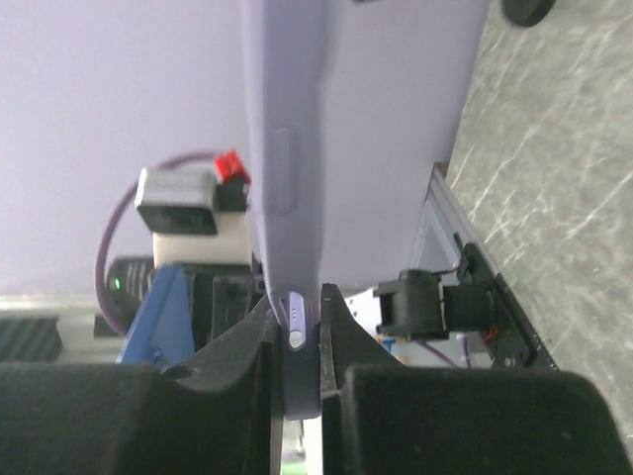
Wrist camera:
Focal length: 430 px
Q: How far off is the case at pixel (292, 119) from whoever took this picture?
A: 7.9 cm
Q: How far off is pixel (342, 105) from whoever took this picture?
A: 68.1 cm
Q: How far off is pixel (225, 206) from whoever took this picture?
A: 24.6 cm
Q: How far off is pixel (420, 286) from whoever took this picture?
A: 51.8 cm
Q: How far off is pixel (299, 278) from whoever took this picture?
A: 10.0 cm
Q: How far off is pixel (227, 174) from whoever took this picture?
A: 24.5 cm
